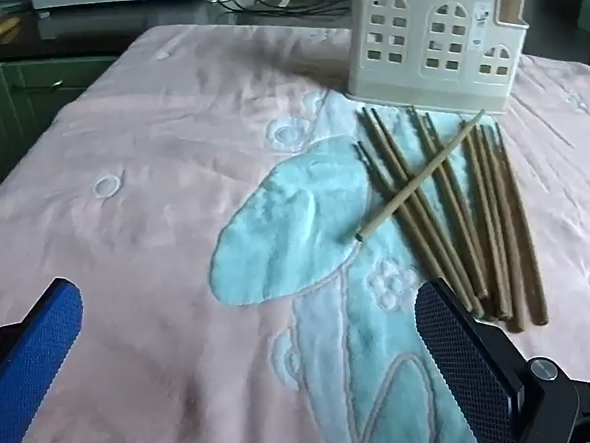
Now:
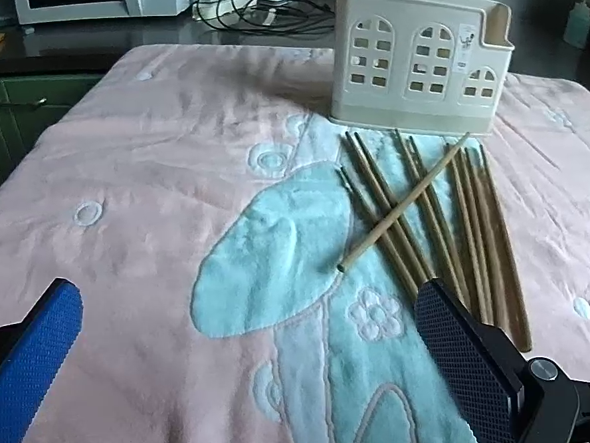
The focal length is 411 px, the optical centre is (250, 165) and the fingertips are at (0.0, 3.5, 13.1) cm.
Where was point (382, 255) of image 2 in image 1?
[400, 226]
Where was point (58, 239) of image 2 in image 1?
[77, 211]
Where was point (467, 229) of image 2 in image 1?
[483, 203]
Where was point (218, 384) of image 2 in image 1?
[236, 352]
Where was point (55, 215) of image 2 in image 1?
[73, 188]
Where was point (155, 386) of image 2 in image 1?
[173, 355]
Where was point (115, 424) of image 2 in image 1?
[132, 395]
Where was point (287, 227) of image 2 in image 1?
[305, 198]
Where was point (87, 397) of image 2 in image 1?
[105, 370]
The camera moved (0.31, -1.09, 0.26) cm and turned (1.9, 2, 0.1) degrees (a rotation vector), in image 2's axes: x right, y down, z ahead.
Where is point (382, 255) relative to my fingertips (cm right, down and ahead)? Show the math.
Same point in image 1: (400, 226)
Lens distortion: too large to triangulate
Depth: about 28.0 cm
Right of the camera: about 9.5 cm
Down from the camera: about 6.4 cm
From the fingertips = (right, down, depth) - fingertips = (9.5, 6.4, 28.0) - (0.0, 3.5, 13.1) = (9.5, 2.9, 14.9) cm
Between the fingers? no
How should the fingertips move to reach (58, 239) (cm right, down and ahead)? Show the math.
Same point in image 1: (77, 211)
Lens distortion: too large to triangulate
Depth: about 29.3 cm
Right of the camera: about -15.0 cm
Down from the camera: about 5.7 cm
From the fingertips = (right, down, depth) - fingertips = (-15.0, 5.7, 29.3) - (0.0, 3.5, 13.1) = (-15.0, 2.2, 16.2) cm
Between the fingers? no
